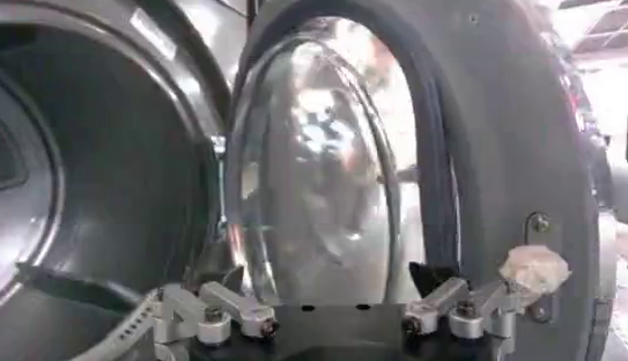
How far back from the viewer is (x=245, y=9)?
0.70 metres

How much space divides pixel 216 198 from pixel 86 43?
28.7 cm

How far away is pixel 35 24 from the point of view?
0.38m

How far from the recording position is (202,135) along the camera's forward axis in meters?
0.59

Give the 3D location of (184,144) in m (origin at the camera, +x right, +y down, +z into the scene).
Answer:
(-0.193, -0.054, 0.570)

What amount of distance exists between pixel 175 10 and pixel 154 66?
0.08 m

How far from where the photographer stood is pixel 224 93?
0.62 meters

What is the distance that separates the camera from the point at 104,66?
45.4cm

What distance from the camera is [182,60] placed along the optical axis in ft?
1.82

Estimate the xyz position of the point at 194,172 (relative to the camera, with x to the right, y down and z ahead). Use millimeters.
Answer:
(-185, -12, 595)

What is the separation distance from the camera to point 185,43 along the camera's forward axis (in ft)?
1.80

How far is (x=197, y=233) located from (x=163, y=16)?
0.32m

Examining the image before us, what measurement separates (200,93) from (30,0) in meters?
0.24

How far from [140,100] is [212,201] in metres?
0.20

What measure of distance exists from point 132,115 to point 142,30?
10.9 centimetres

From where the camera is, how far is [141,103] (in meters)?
0.51

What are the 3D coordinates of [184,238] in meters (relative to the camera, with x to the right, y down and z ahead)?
(-0.203, 0.092, 0.597)

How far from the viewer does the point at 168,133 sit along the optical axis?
0.55m
